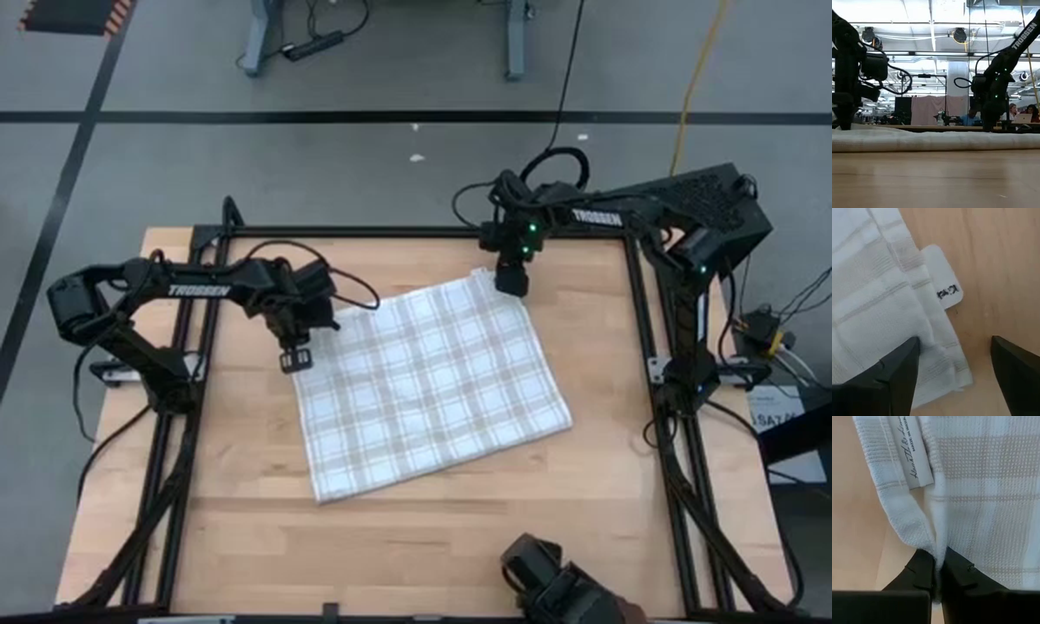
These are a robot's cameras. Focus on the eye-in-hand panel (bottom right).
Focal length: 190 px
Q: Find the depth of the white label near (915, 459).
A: 3.7 in
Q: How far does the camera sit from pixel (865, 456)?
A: 3.5 in
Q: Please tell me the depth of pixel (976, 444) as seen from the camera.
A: 3.7 in
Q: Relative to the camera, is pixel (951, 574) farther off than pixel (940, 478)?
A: Nope
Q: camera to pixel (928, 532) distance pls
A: 3.9 in
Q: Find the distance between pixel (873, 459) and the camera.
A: 3.5 in
